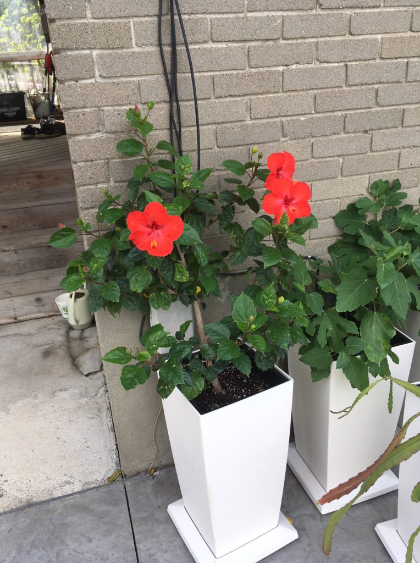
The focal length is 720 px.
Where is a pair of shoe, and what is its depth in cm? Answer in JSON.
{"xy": [44, 130], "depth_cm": 461.0}
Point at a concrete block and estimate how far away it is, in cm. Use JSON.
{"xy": [90, 35], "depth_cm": 182.3}
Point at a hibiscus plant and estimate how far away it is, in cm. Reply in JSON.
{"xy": [194, 267], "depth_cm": 192.0}
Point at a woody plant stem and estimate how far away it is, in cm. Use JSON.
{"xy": [200, 325], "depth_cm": 196.9}
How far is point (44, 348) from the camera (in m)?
3.066
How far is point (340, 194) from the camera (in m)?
2.190
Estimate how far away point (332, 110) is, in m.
2.082
